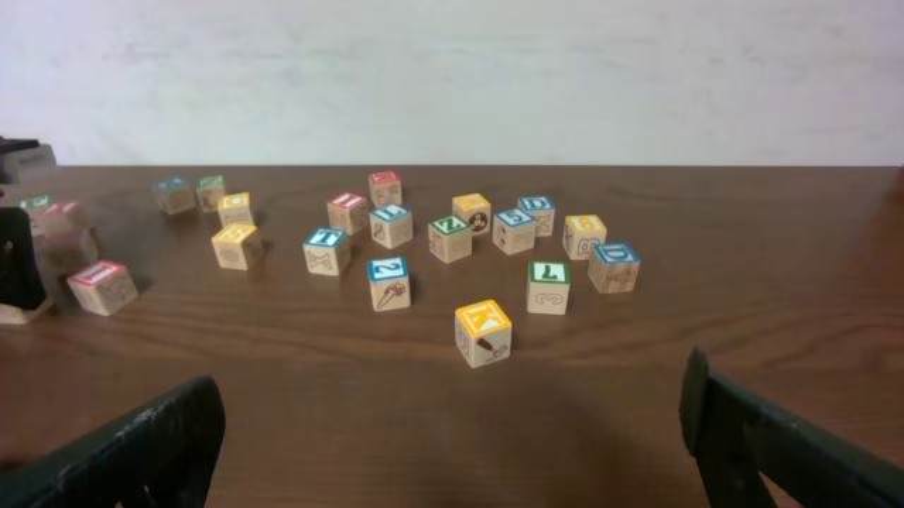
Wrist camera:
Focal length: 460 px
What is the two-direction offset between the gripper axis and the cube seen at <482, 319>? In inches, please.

0.9 right, 3.9 down

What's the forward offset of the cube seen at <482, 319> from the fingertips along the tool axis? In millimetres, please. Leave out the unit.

193

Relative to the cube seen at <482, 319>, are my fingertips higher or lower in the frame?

lower

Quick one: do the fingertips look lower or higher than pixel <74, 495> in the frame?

higher

